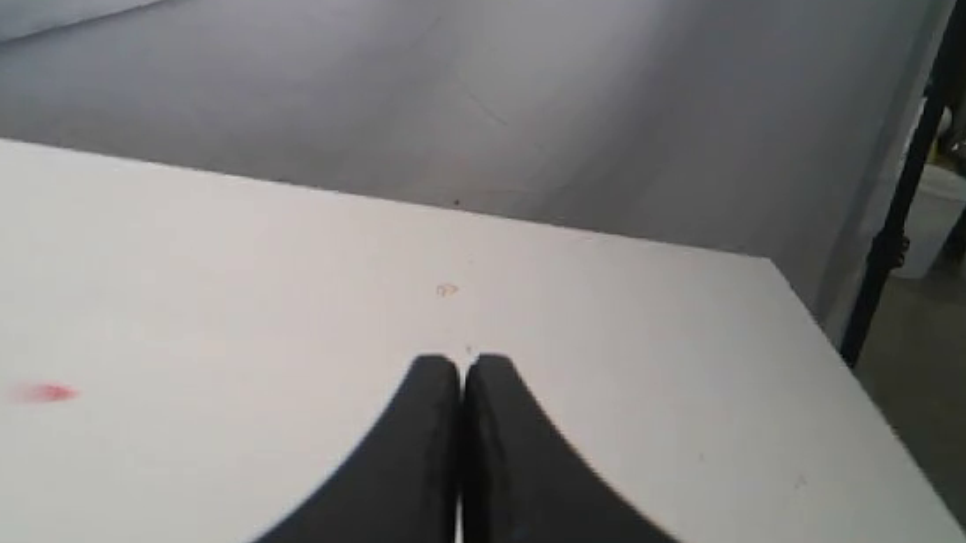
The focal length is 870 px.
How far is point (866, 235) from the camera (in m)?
1.057
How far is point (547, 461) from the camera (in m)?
0.087
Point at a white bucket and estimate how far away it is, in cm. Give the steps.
Location: (942, 198)
Edge pixels: (919, 277), (953, 173)
Apparent span = sqrt((953 - 919)^2 + (277 - 173)^2) = 109 px
True span: about 32.6 cm
Distance = focal length * true span / apparent span = 870 * 32.6 / 109 = 260.2 cm
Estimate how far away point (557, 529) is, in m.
0.073
